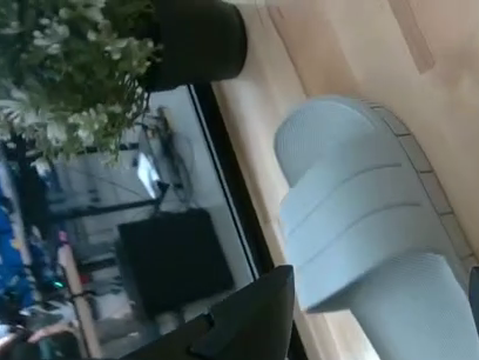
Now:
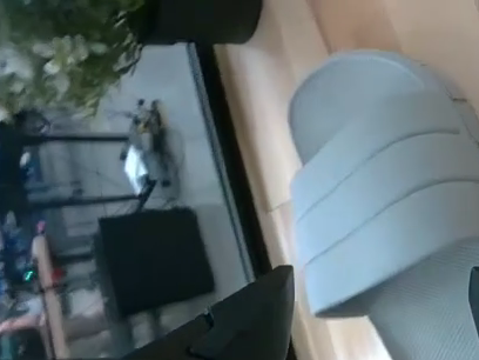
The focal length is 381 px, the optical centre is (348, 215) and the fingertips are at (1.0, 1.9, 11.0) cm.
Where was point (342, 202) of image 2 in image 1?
[319, 223]
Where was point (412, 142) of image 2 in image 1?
[367, 176]
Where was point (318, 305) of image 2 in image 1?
[306, 303]
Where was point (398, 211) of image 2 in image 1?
[359, 229]
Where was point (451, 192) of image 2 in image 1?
[395, 214]
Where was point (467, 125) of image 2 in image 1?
[409, 156]
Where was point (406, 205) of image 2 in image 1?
[364, 225]
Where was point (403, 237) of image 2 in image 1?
[363, 249]
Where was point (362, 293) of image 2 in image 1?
[336, 293]
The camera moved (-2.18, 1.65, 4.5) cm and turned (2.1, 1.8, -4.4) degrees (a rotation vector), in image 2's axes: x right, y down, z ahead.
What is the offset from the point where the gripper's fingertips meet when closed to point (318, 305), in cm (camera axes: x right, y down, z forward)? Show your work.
Match in image 1: (306, 303)
Lens distortion: small
With the camera's turn undone = (306, 303) rotated by (-2.1, -1.8, 4.4) degrees = (286, 314)
Disparity in x = 286 - 318 = -32 px
Pixels from centre = 286 - 348 = -62 px
Depth = (focal length * move right - pixels from centre * move ahead) / disparity = (381 * (-2.18) - (-62) * 4.5) / (-32) = (-830.58 - (-279)) / (-32) = -551.58 / (-32) = 17.2 cm
Right of the camera = (x - centre x) * depth / focal length = (318 - 348) * 17.2 / 381 = -1.4 cm
Down from the camera = (y - centre y) * depth / focal length = (305 - 215) * 17.2 / 381 = 4.1 cm
Offset = (right, down, depth) - fingertips = (-1.4, 4.1, 17.2) - (1.0, 1.9, 11.0) = (-2.4, 2.2, 6.2) cm
Between the fingers? no
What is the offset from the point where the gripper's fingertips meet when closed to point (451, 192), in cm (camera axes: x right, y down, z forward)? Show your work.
Match in image 1: (395, 214)
Lens distortion: small
With the camera's turn undone = (395, 214) rotated by (-2.1, -1.8, 4.4) degrees = (382, 231)
Disparity in x = 382 - 451 = -69 px
Pixels from centre = 382 - 348 = 34 px
Depth = (focal length * move right - pixels from centre * move ahead) / disparity = (381 * (-2.18) - 34 * 4.5) / (-69) = (-830.58 - 153) / (-69) = -983.58 / (-69) = 14.3 cm
Right of the camera = (x - centre x) * depth / focal length = (451 - 348) * 14.3 / 381 = 3.9 cm
Down from the camera = (y - centre y) * depth / focal length = (192 - 215) * 14.3 / 381 = -0.9 cm
Offset = (right, down, depth) - fingertips = (3.9, -0.9, 14.3) - (1.0, 1.9, 11.0) = (2.9, -2.8, 3.3) cm
Between the fingers? no
